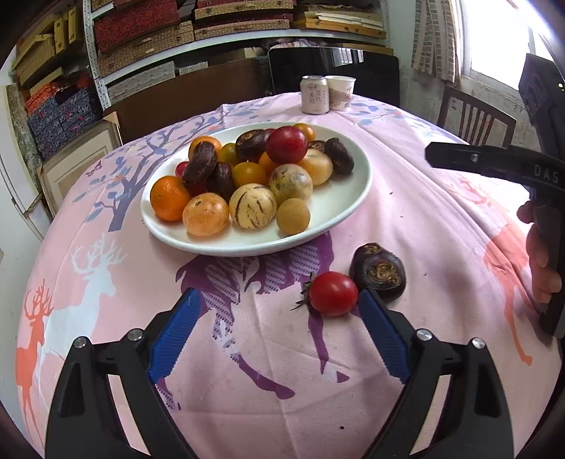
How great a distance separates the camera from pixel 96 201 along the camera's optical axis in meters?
0.281

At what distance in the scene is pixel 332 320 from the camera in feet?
0.446

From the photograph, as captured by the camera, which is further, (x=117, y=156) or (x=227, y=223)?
(x=117, y=156)

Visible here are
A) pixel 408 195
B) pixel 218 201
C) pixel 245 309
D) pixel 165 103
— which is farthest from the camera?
pixel 165 103

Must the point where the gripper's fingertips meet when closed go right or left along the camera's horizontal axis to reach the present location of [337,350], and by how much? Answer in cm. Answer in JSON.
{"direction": "right", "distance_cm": 3.7}

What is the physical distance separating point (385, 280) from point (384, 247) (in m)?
0.050

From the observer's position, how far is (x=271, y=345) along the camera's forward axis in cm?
12.8

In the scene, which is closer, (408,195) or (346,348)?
(346,348)

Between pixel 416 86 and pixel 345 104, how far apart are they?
4.212ft

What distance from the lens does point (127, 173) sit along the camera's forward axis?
0.333 m

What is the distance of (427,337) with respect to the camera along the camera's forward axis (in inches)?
2.52

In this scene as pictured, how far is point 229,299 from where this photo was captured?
0.154 m

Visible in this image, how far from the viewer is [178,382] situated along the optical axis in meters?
0.109

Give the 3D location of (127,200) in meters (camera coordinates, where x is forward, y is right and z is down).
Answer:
(0.267, -0.228, -0.049)

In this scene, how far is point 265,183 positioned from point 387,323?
6.73 inches

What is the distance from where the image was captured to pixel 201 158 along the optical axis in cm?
17.5

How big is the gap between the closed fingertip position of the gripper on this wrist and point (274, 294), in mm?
26

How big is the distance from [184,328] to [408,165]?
31.7 cm

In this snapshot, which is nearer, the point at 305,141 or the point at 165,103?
the point at 305,141

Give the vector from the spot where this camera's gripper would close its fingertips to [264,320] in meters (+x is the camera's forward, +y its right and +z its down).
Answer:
(0.010, -0.010, 0.026)

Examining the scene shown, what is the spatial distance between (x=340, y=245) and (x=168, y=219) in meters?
0.159

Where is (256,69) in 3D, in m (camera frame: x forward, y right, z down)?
(0.931, -0.124, -0.887)

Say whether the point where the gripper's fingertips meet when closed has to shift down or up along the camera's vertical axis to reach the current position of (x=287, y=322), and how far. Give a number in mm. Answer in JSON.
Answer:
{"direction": "down", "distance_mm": 26}

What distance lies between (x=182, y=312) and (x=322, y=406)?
0.097 metres

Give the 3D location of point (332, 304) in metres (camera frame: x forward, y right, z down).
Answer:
(0.123, 0.032, 0.043)

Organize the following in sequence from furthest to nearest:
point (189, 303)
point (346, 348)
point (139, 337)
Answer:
point (346, 348)
point (189, 303)
point (139, 337)

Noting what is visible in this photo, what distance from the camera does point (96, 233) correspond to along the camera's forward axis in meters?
0.219
